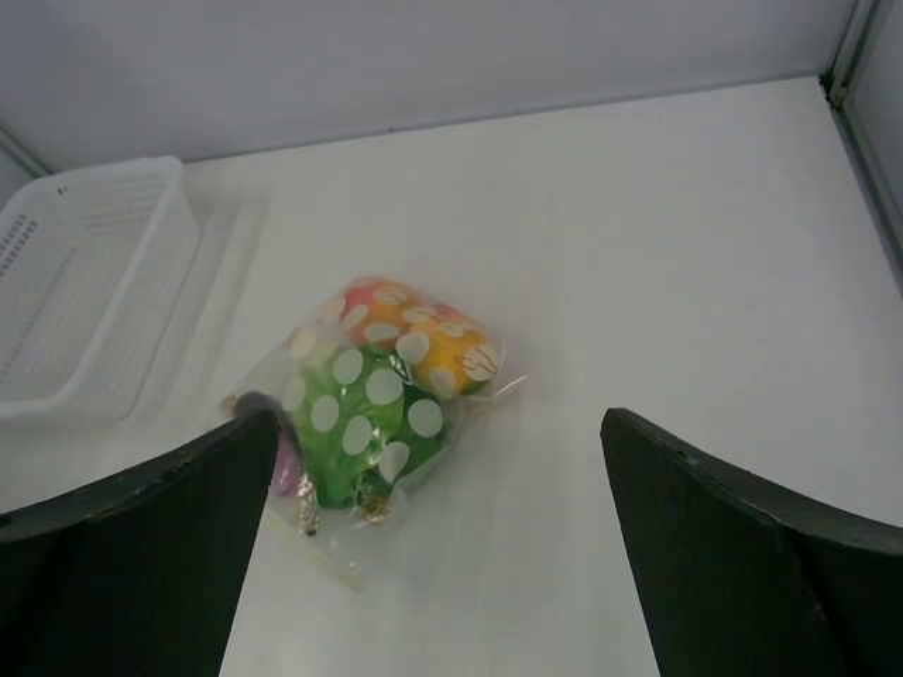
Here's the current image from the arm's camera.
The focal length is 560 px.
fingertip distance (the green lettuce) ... 28.1 cm
